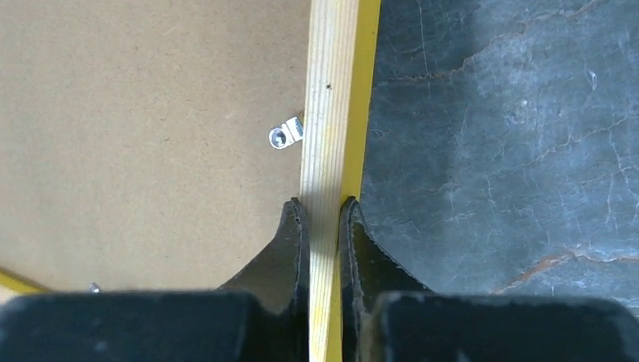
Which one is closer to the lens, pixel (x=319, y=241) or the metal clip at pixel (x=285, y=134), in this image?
Pixel (x=319, y=241), I think.
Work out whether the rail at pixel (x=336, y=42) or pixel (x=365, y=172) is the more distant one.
It would be pixel (x=365, y=172).
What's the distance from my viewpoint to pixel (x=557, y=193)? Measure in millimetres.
It's roughly 209mm from the lens.
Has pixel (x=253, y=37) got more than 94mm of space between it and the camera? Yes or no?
Yes.
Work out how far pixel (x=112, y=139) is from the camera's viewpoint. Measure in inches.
I'd estimate 10.1in.
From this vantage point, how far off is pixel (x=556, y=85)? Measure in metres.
It's 0.189m away.
